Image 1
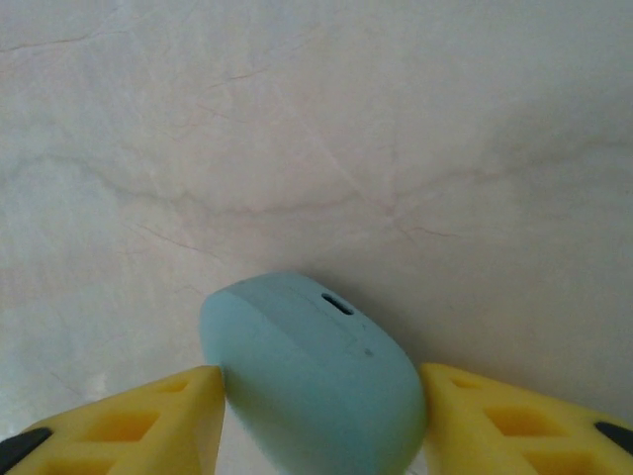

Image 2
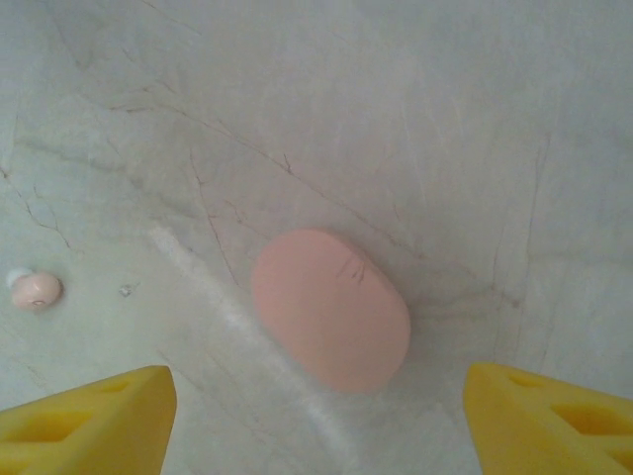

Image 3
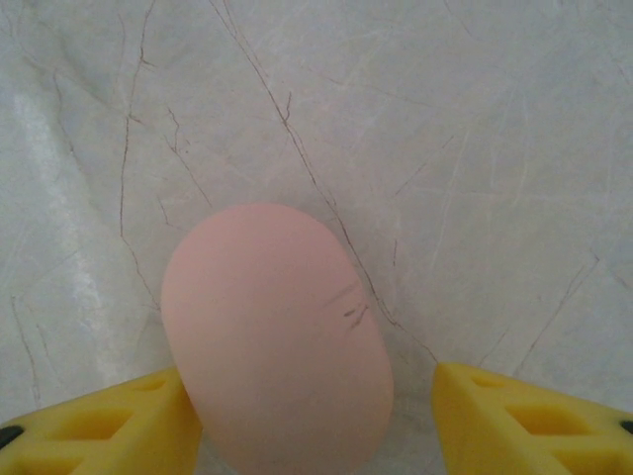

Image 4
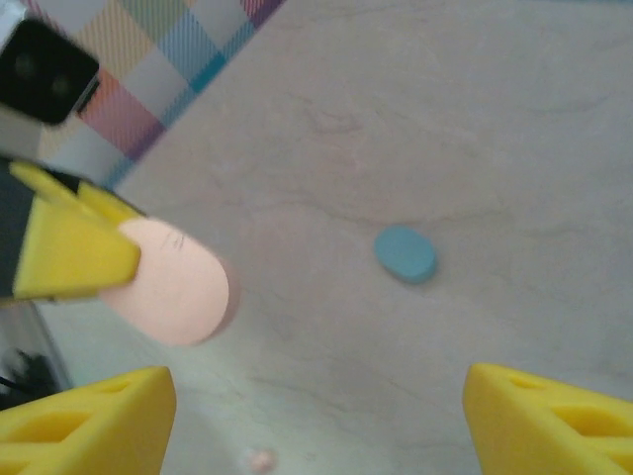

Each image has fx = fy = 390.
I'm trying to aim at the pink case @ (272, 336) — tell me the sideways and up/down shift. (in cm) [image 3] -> It needs 0.9cm left and 2.2cm up.
